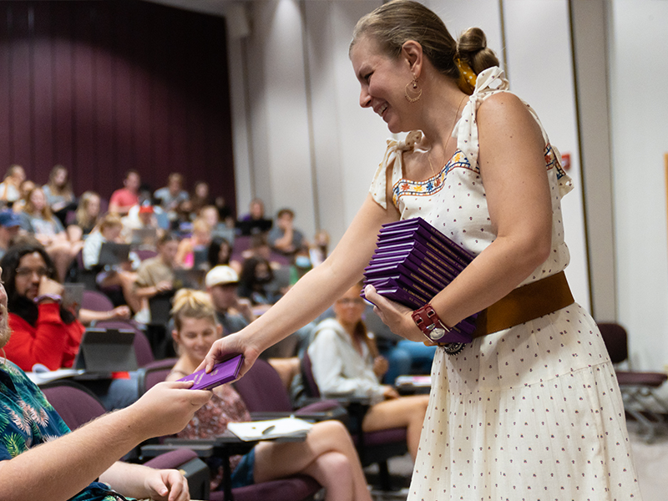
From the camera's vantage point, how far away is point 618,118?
17.7 ft

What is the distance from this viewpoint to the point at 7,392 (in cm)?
152

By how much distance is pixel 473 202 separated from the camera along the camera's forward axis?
3.67 ft

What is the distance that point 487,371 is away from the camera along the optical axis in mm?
1118

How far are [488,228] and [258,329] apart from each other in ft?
1.73

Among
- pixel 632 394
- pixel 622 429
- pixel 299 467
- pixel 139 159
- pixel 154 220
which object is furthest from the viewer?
pixel 139 159

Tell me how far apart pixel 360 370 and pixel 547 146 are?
113 inches

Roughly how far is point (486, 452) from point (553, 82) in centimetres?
412

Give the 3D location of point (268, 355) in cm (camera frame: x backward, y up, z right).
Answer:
(-476, -76, -48)

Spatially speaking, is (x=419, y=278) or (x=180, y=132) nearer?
(x=419, y=278)

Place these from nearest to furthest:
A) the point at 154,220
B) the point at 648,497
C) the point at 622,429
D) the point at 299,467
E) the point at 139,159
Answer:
the point at 622,429
the point at 299,467
the point at 648,497
the point at 154,220
the point at 139,159

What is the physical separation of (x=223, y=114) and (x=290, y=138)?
2971 mm

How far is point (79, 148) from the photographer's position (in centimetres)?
1062

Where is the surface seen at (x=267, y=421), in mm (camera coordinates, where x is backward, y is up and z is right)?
(-2710, -704, -274)

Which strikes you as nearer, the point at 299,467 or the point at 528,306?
the point at 528,306

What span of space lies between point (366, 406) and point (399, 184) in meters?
2.42

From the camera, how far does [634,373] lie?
5029mm

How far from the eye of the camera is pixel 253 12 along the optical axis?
11001 mm

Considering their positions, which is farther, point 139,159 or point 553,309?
point 139,159

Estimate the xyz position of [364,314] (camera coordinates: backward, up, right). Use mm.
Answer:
(-5147, -497, 236)

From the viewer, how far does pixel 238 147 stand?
12.1 meters

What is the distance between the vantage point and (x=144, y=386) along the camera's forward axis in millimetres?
2823

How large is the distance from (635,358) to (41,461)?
528 cm
